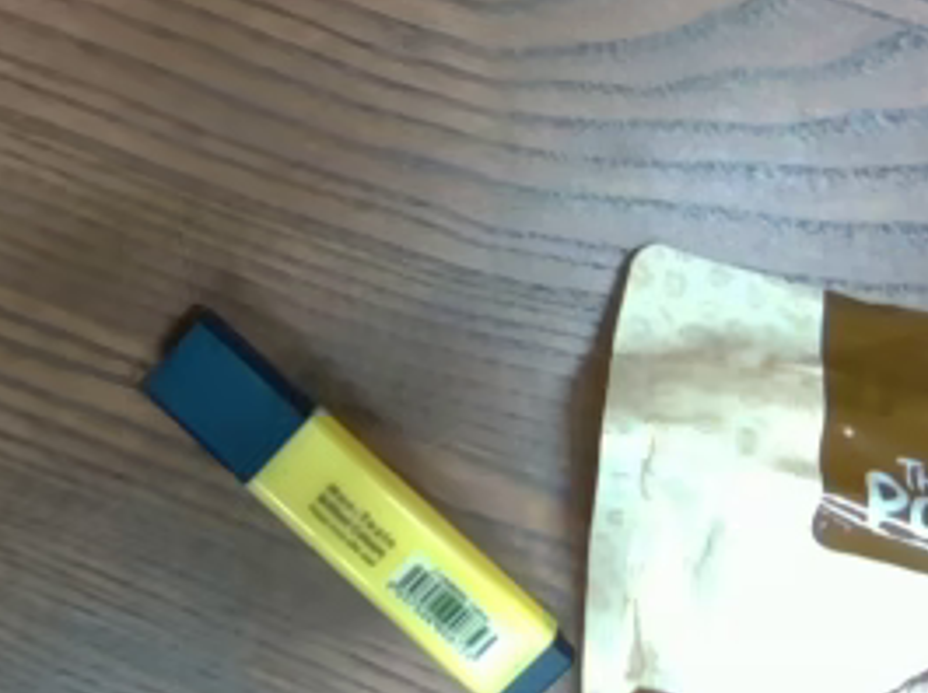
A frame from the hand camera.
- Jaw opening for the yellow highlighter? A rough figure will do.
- About 24 millimeters, judging by the image.
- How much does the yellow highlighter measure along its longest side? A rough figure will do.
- My estimate is 115 millimeters.
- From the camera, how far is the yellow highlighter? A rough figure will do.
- The yellow highlighter sits about 252 millimeters away.
